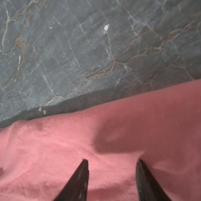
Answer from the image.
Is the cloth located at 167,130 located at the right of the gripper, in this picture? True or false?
True.
